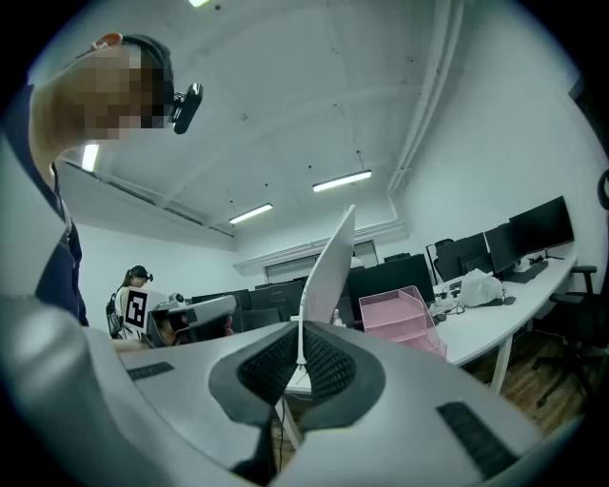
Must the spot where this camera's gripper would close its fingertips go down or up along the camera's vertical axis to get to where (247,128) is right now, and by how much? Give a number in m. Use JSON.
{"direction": "up", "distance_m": 1.766}

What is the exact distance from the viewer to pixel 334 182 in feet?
8.332

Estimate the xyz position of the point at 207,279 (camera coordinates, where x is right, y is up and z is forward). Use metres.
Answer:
(-2.487, -0.853, 3.218)

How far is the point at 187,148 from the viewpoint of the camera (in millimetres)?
1632

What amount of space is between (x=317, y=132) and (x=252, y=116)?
1055 millimetres

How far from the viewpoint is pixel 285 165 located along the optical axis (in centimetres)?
264.2

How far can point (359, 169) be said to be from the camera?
3.004 metres

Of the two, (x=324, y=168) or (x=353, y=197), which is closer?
(x=324, y=168)

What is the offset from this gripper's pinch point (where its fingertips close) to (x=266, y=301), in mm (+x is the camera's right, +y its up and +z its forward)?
(-365, -491, 1207)

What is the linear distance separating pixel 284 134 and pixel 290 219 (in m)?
2.351

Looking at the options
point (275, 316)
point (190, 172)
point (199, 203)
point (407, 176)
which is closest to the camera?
point (275, 316)

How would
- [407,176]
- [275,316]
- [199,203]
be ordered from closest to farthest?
1. [275,316]
2. [407,176]
3. [199,203]

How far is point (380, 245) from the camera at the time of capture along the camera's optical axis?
11.978ft

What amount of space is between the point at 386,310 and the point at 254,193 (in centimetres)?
342.0

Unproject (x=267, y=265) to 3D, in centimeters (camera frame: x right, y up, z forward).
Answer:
(-117.4, -63.0, 439.4)

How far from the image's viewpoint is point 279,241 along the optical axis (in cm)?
408.4

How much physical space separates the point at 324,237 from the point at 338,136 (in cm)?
227.8

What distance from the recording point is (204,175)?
2.277 meters

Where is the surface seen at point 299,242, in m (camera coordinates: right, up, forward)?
(-0.169, 0.101, 3.932)

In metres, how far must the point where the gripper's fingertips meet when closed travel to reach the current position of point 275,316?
1.159

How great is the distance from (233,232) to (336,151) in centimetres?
391.7

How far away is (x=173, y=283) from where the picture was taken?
2.382 meters

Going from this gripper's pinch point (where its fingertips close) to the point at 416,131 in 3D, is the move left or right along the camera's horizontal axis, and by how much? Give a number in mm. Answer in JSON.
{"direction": "right", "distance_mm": 1646}

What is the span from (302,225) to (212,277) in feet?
9.153

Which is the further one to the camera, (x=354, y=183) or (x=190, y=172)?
(x=354, y=183)

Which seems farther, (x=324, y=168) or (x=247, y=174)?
(x=324, y=168)

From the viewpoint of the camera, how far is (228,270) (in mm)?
3935
